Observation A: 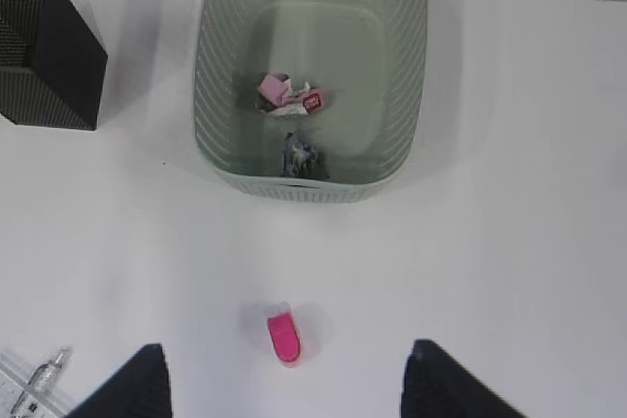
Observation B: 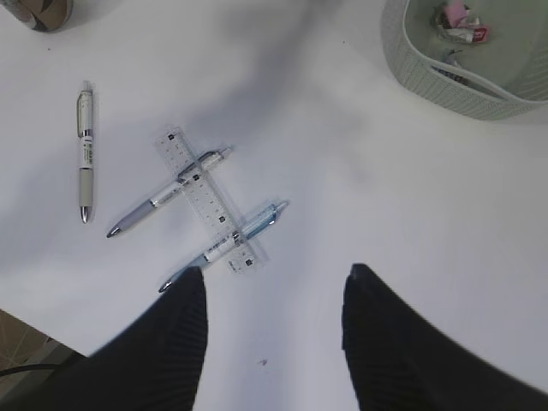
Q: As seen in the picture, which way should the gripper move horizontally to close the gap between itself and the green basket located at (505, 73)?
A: right
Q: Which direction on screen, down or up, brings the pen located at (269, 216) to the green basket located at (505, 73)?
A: up
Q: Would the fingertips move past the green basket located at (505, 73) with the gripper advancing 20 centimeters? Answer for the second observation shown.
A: no
